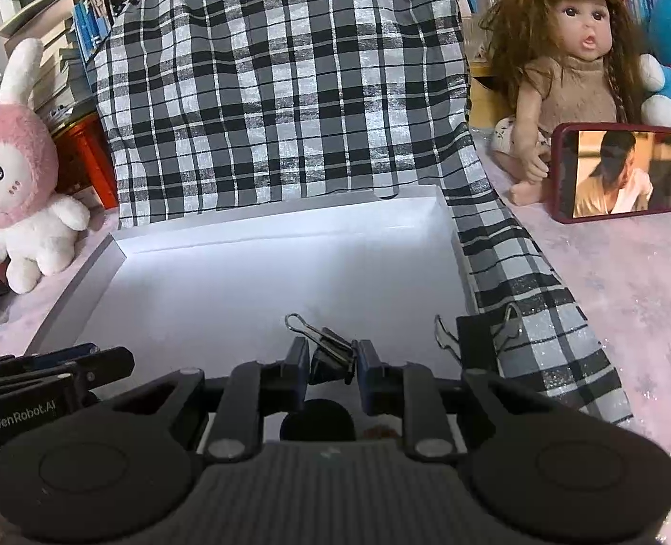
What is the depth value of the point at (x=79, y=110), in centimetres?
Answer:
32.9 centimetres.
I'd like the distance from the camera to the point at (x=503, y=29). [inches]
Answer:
9.6 inches.
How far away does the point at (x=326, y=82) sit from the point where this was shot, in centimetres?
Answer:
30.4 centimetres.
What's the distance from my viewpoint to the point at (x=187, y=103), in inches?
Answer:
12.1 inches.
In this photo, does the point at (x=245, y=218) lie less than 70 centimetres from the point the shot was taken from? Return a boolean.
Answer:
True
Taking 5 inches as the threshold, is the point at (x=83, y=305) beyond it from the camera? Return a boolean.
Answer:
True
